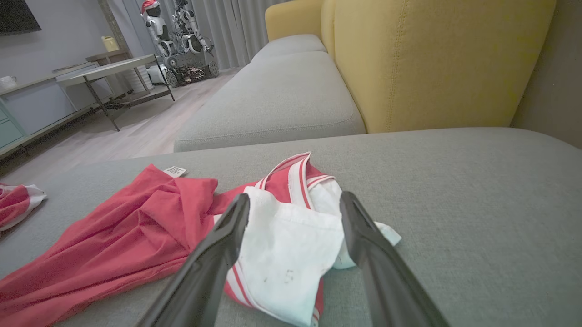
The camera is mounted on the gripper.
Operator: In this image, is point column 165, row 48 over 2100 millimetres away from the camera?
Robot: yes
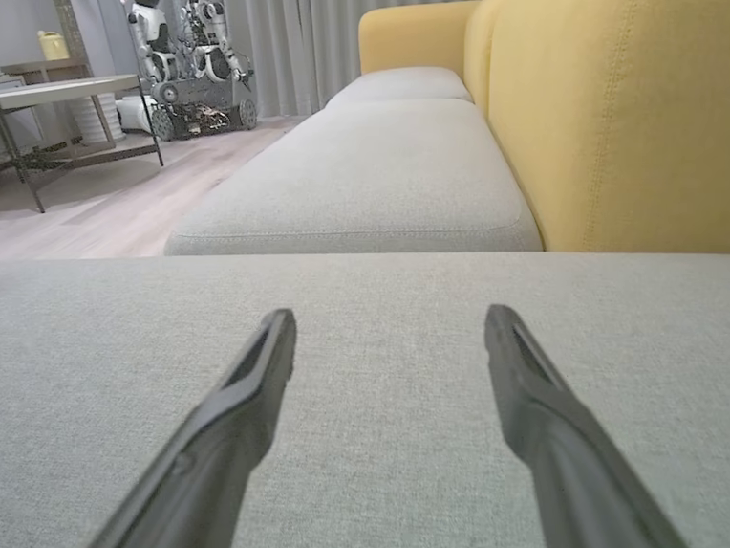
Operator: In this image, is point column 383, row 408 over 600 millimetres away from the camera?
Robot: no
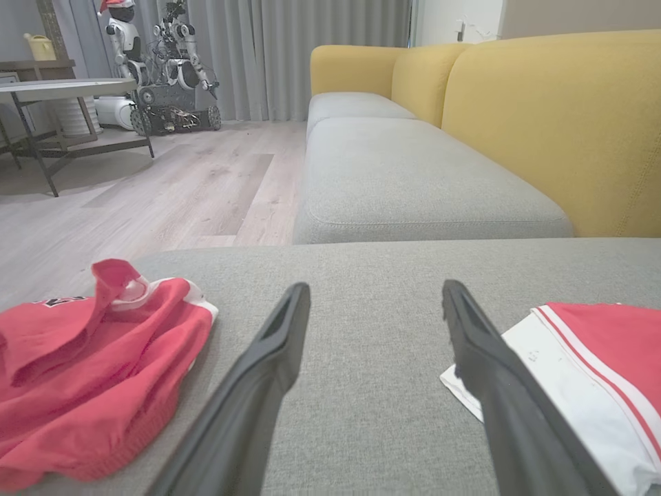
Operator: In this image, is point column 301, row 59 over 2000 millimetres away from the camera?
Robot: yes
